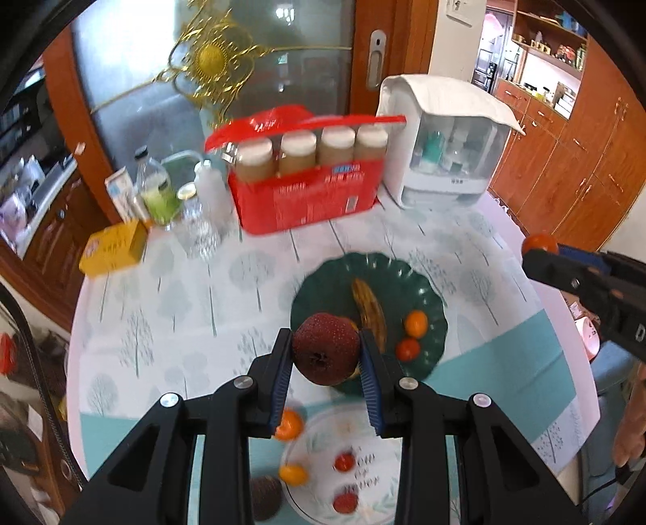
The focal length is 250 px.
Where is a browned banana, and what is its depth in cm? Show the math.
Pixel: (370, 309)
Edge pixels: (359, 318), (383, 311)
Span in the image = √((383 - 359)² + (318 - 311)²) = 25 px
Real span ≈ 3.6 cm
Depth = focal length · real span / span in the image = 250 · 3.6 / 25 = 36.0 cm
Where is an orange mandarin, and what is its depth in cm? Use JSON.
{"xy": [290, 424], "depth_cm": 26.4}
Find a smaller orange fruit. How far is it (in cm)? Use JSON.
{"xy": [294, 473], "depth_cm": 23.3}
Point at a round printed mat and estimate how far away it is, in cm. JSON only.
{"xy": [384, 481], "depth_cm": 24.4}
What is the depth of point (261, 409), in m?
0.067
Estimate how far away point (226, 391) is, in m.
0.068
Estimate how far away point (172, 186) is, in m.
0.452
